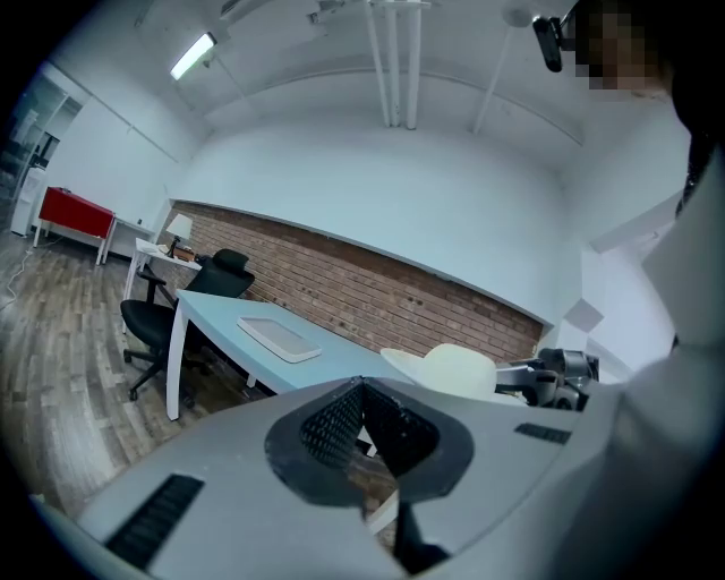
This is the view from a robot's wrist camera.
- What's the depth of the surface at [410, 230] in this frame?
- 116.1 centimetres
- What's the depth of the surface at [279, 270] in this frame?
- 140.6 centimetres
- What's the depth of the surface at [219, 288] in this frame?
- 112.3 centimetres
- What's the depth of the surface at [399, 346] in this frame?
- 117.6 centimetres
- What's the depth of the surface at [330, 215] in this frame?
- 126.6 centimetres
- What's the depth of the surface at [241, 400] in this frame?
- 102.7 centimetres
